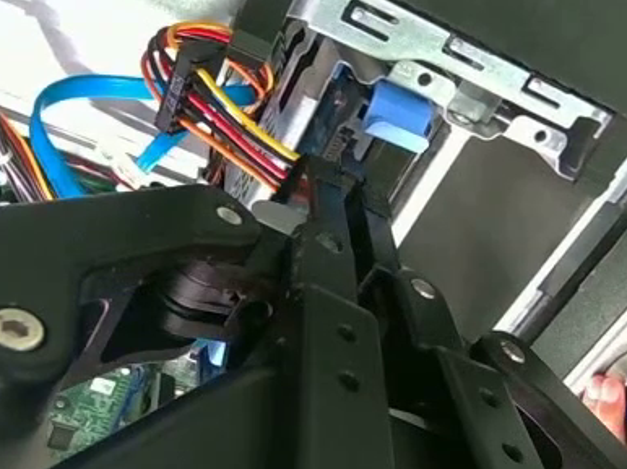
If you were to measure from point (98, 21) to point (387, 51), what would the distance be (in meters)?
0.198

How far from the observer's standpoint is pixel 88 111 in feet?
1.030

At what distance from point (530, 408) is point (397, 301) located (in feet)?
0.095

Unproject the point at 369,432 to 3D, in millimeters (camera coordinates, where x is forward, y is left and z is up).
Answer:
(75, -7, -23)

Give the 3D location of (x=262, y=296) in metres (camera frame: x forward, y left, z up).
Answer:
(0.111, 0.009, -0.011)

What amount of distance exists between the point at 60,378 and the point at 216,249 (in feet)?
0.131

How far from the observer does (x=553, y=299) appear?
0.183 meters

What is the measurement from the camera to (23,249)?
0.079 metres

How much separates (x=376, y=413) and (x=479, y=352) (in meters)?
0.048

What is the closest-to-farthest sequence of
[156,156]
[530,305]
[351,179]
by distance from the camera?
[351,179], [530,305], [156,156]

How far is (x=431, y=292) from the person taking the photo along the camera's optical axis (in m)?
0.126

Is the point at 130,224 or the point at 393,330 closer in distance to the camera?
the point at 130,224

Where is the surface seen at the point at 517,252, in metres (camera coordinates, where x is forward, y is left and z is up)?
(0.211, -0.066, -0.006)

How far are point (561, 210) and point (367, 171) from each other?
2.36 inches

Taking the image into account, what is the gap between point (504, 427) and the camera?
0.088 m

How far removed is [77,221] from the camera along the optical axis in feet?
0.292

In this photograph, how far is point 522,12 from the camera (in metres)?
0.137

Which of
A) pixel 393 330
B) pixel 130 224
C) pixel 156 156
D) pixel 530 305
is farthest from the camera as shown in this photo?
pixel 156 156

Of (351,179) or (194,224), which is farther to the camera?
(351,179)

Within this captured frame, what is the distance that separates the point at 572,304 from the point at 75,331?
14.5 centimetres

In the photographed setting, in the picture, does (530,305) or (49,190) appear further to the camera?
(49,190)

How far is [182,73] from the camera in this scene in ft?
0.532

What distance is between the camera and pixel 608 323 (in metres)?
0.184
